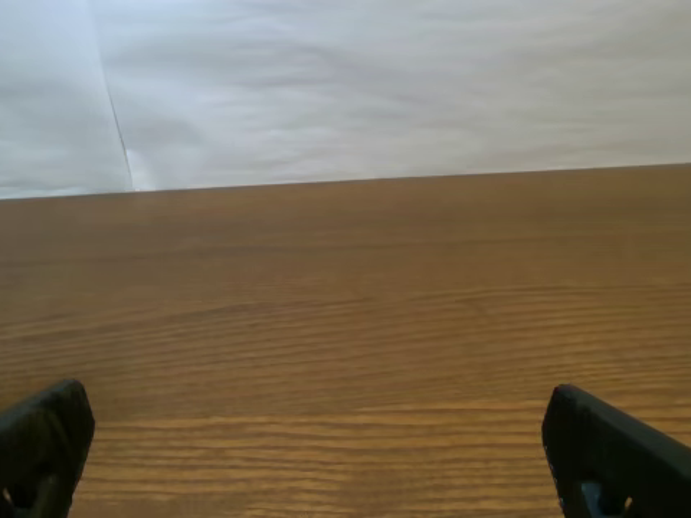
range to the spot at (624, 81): 0.611 m
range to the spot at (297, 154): 0.623 m
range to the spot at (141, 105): 0.568 m
